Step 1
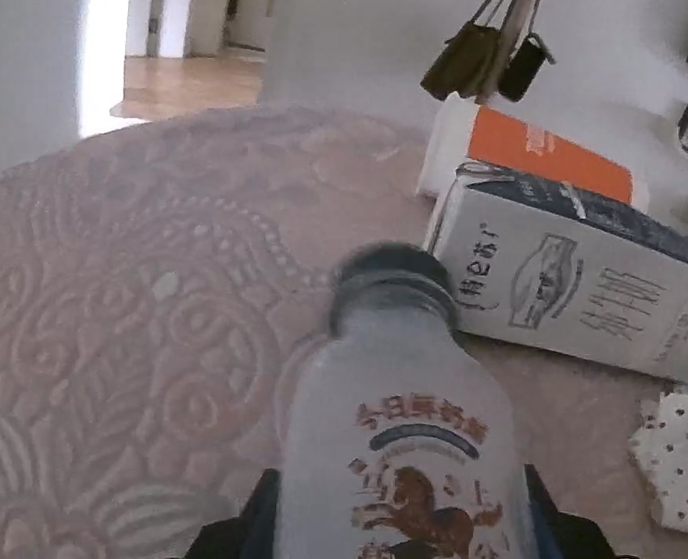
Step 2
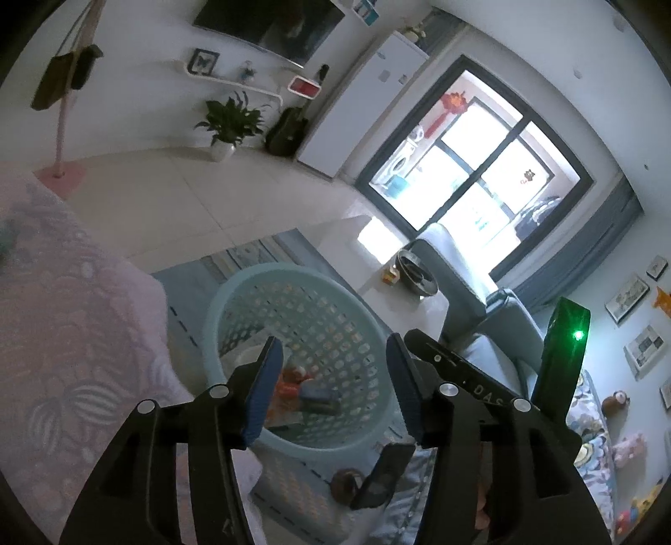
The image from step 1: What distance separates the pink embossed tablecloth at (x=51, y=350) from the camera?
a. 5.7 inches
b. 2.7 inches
a
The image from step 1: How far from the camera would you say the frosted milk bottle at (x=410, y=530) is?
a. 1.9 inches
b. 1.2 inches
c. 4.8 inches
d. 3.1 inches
d
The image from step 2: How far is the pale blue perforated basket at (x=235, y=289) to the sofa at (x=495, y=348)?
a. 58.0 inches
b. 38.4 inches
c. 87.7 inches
a
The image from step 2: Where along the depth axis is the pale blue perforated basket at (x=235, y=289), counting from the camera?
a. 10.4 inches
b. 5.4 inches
a
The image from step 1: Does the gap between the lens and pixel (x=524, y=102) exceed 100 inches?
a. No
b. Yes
a
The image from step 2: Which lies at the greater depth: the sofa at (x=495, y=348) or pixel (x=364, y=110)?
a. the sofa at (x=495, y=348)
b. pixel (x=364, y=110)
b
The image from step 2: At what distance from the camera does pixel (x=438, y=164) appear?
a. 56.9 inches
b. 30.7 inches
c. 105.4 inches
c
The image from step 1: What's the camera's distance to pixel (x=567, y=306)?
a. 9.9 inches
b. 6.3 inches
b
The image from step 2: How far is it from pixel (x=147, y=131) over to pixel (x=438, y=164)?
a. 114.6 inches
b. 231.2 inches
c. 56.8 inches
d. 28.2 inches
a
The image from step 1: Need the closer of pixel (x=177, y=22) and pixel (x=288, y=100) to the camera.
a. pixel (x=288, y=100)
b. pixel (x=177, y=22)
a
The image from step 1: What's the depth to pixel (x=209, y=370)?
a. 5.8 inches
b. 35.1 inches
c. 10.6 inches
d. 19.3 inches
a
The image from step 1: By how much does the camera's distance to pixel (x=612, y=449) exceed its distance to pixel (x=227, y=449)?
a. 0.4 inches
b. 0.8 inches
b
